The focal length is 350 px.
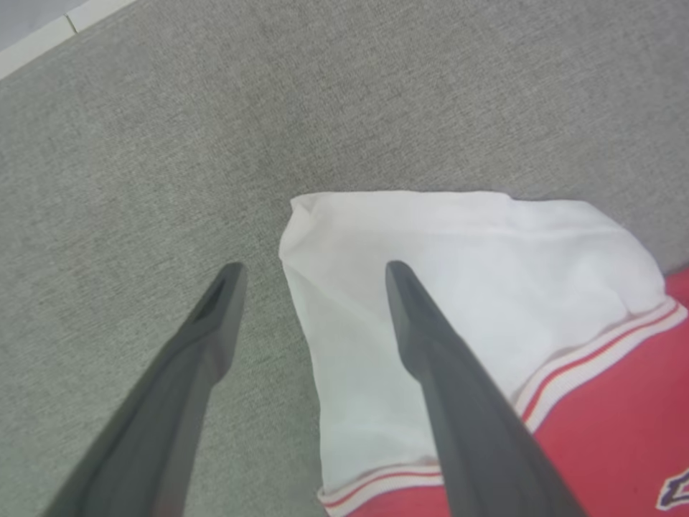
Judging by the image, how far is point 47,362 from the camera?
5.58 inches

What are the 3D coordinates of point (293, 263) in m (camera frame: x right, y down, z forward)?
(-0.021, 0.002, 0.147)

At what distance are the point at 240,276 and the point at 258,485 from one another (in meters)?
0.109

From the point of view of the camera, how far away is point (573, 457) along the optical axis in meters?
0.165

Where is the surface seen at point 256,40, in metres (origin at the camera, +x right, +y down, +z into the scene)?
(-0.037, -0.092, 0.144)

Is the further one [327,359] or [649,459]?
[649,459]

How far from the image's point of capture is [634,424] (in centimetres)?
16.6

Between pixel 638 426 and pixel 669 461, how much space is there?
1.23 inches

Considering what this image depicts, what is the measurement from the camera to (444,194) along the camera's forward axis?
150mm

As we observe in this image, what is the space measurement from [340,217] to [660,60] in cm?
16.6

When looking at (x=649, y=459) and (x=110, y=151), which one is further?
(x=649, y=459)

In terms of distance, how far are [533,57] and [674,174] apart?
8.5cm

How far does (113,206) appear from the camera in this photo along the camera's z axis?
142 mm

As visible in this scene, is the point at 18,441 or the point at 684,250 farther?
the point at 684,250

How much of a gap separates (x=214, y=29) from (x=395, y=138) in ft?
0.296

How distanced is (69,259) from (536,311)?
0.199 meters

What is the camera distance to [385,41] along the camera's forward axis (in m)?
0.147

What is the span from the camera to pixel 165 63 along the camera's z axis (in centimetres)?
14.2

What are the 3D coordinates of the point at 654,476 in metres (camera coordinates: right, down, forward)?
(0.154, 0.108, 0.173)

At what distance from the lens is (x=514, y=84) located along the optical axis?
0.151 m

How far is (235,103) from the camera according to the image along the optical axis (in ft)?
0.471
